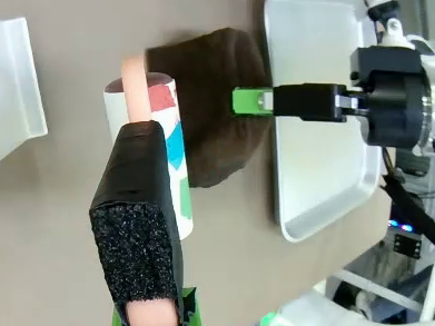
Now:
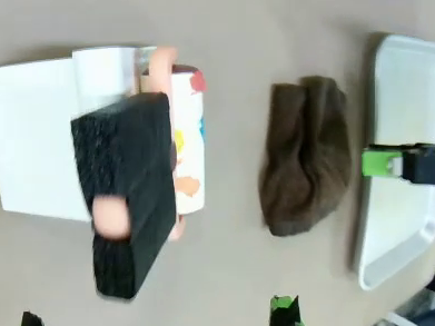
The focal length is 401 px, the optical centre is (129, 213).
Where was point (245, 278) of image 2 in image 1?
hidden
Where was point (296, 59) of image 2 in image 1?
[172, 17]
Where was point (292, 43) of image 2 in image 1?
[165, 4]
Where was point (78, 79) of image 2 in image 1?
out of view
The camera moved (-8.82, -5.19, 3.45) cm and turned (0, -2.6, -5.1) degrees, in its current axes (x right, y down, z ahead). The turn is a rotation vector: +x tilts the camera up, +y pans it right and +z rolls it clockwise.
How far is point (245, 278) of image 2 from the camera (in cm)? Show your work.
Same point in image 1: hidden, so can't triangulate
Depth ≈ 43.1 cm
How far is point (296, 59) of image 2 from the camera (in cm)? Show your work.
Same point in image 1: (172, 17)
Lens distortion: too large to triangulate
Depth ≈ 37.2 cm
